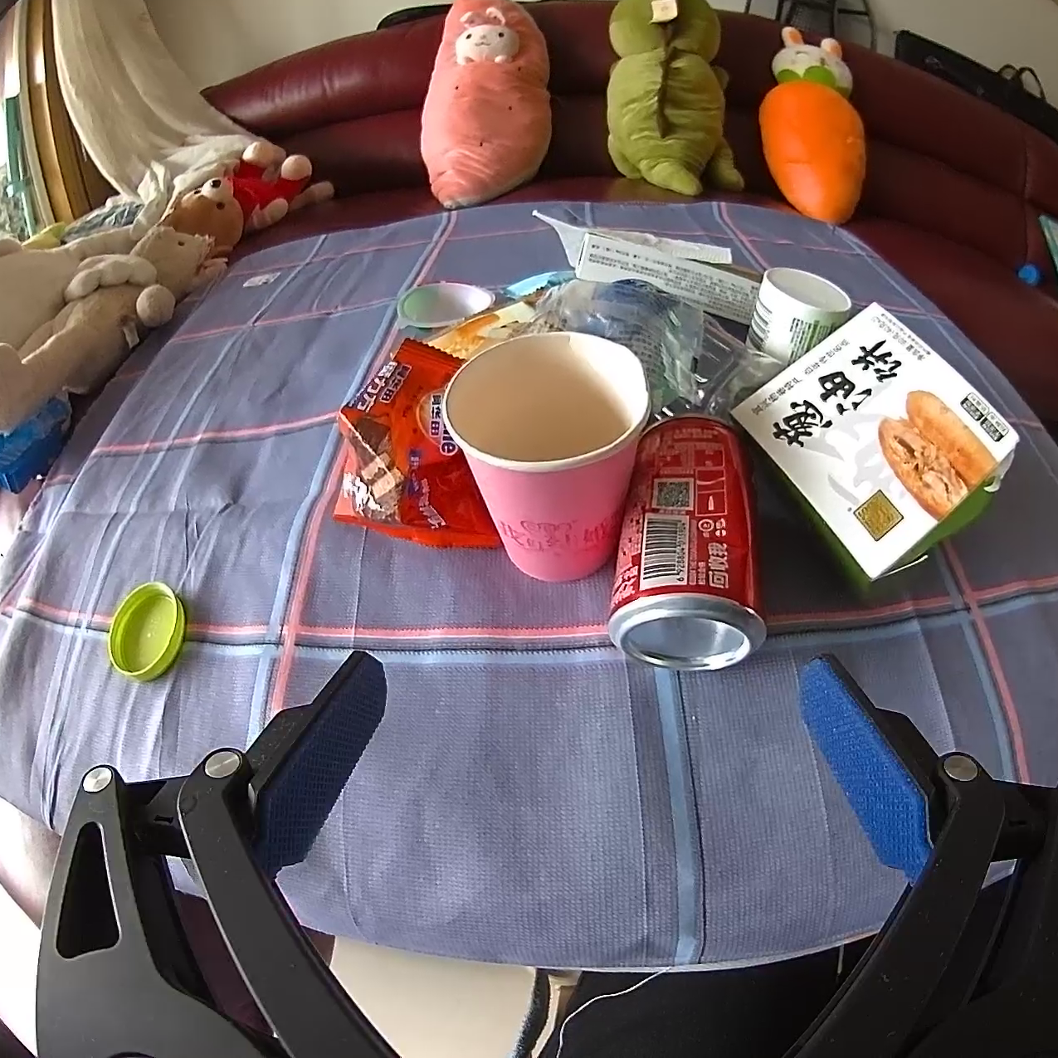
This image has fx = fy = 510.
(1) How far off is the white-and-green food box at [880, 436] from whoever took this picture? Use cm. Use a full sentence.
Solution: The white-and-green food box at [880, 436] has a depth from the camera of 18.2 centimeters.
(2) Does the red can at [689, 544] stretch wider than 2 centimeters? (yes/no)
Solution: yes
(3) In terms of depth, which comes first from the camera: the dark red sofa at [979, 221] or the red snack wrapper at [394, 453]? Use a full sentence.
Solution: The dark red sofa at [979, 221] and the red snack wrapper at [394, 453] differ in depth, and the closer of them is the red snack wrapper.
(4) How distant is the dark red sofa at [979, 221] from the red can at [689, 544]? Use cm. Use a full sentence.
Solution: A straight line from the red can at [689, 544] to the dark red sofa at [979, 221] would be 141.0 centimeters long.
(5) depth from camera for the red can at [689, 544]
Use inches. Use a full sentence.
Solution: Seen from the camera, the red can at [689, 544] lies at a depth of 6.9 inches.
